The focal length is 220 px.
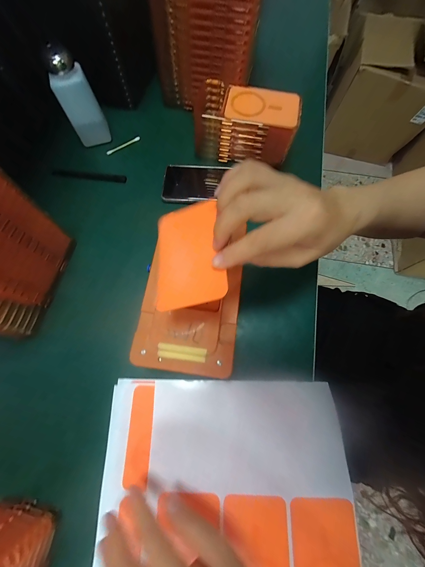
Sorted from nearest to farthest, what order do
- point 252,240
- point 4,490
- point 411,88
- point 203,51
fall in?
point 252,240
point 4,490
point 203,51
point 411,88

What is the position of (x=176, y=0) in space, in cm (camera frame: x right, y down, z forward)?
(-5.1, -40.2, 31.2)

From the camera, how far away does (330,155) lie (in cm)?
138.7

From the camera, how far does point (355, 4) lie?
52.37 inches

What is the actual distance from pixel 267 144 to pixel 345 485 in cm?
47.6

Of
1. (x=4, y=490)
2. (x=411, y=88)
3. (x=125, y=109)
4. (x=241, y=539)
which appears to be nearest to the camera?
(x=241, y=539)

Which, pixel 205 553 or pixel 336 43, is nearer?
pixel 205 553

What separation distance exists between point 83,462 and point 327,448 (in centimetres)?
35.7

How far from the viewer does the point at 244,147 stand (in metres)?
0.37

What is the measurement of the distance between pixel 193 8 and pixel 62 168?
32.4 cm

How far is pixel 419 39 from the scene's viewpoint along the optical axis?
1028 millimetres

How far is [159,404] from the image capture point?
10.71 inches

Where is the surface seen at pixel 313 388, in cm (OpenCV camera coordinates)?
(13.3, 13.8, 28.8)

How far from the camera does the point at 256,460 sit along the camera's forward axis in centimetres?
25.8

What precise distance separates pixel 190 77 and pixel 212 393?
0.53 metres

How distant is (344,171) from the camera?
4.514 ft

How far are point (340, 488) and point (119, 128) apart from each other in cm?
66.2

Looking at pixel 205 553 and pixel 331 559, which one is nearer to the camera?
pixel 205 553

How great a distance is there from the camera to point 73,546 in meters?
0.27

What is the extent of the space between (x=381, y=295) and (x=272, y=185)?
128.7 cm

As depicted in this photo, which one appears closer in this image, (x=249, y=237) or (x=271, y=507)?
(x=249, y=237)

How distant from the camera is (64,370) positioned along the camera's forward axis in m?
0.42

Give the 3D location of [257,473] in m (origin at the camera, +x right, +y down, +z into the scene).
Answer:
(0.052, 0.218, 0.253)
